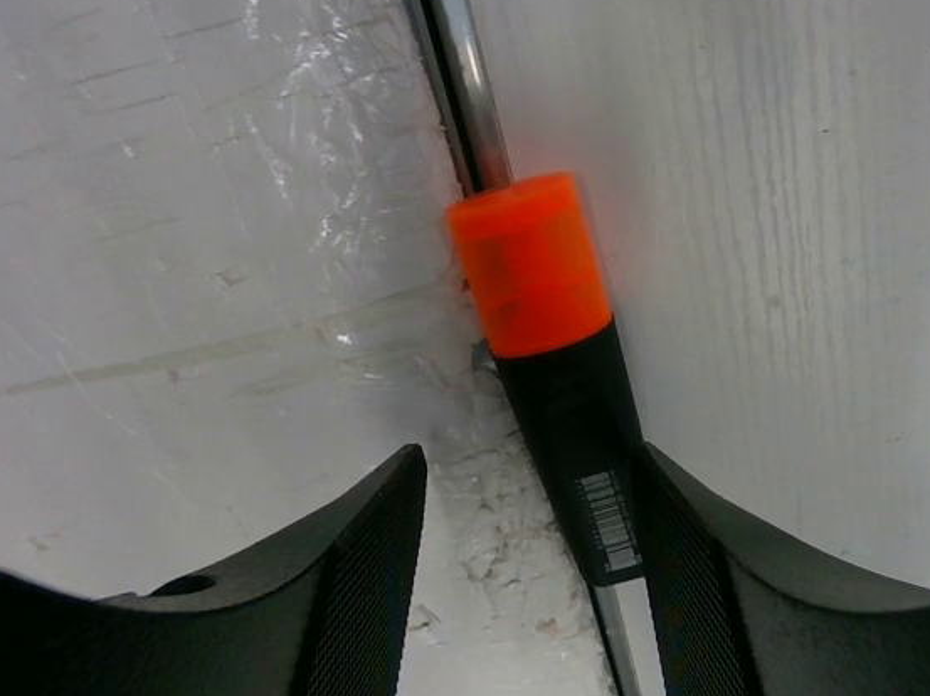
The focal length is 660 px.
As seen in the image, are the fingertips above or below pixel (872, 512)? The fingertips appear above pixel (872, 512) in the image.
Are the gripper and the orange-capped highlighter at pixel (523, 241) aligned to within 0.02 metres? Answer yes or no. no
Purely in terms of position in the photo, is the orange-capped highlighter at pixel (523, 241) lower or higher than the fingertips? In the photo, the orange-capped highlighter at pixel (523, 241) appears higher than the fingertips.
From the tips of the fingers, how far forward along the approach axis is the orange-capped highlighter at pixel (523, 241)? Along the tool axis, the orange-capped highlighter at pixel (523, 241) sits beyond the tool tip by 0.6 inches.
